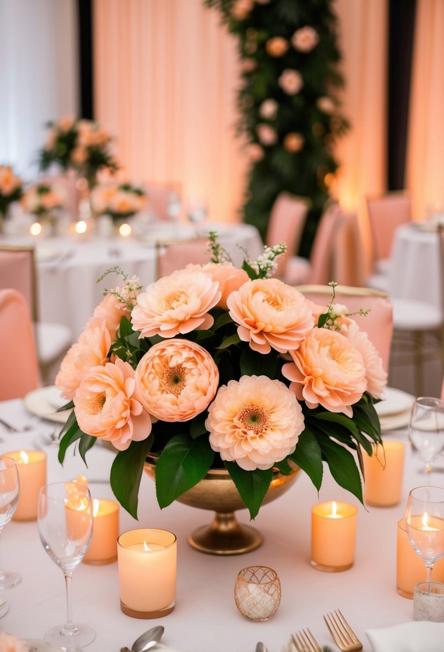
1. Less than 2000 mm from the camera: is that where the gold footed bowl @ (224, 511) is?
Yes
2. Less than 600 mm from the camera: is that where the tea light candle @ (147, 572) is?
No
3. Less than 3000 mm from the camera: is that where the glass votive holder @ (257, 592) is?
Yes
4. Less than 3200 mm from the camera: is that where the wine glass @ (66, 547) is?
Yes
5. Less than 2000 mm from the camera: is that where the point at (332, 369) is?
Yes
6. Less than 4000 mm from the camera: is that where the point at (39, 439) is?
Yes
